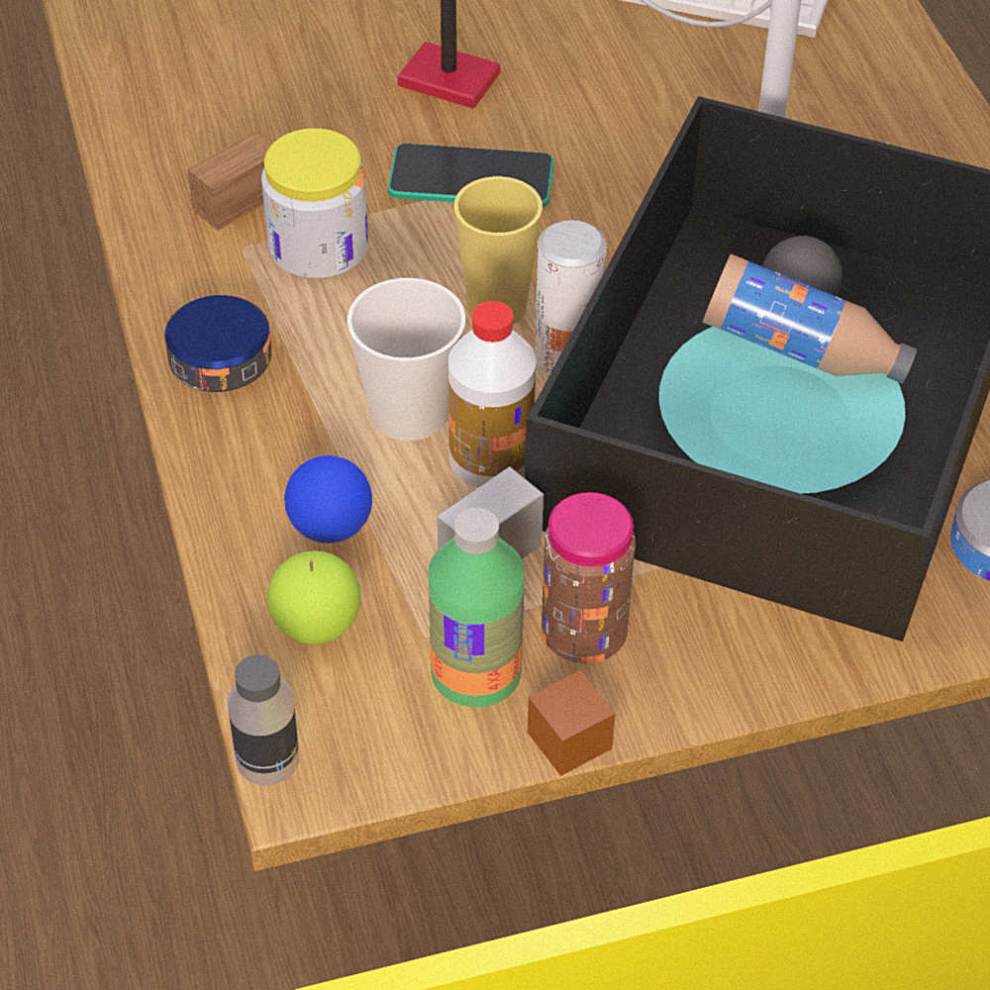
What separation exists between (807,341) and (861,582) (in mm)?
237

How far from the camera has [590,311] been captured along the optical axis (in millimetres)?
1665

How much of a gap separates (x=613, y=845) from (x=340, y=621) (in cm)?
110.3

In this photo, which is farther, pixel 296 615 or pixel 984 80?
pixel 984 80

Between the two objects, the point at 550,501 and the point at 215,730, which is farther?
the point at 215,730

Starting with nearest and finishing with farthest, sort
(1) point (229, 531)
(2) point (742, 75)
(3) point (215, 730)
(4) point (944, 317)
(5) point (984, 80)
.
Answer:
(1) point (229, 531) → (4) point (944, 317) → (2) point (742, 75) → (3) point (215, 730) → (5) point (984, 80)

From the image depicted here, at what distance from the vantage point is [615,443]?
5.170ft

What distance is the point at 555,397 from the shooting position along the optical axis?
1634 millimetres

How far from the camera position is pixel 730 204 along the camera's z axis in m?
1.90

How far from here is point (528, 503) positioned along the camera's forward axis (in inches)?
63.59

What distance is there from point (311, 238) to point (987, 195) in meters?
0.56

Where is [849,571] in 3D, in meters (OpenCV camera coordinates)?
(0.256, 0.055, 1.576)

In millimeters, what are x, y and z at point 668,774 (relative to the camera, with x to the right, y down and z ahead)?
(212, 341, 2662)

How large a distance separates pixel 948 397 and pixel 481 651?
1.608 ft

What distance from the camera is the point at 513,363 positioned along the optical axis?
1.62 meters

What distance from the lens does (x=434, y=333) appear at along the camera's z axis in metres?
1.73

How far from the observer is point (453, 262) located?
1.87 m
